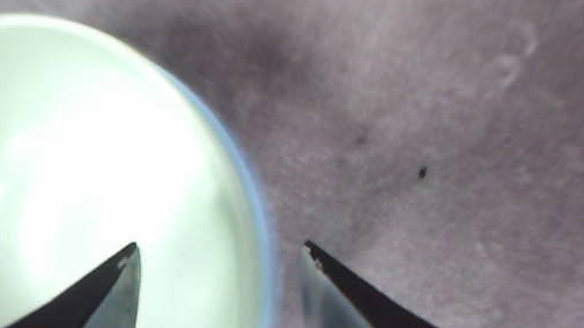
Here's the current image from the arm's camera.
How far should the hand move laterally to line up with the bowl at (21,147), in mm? left by 74 millimeters
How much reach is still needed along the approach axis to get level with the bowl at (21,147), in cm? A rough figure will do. 7 centimeters
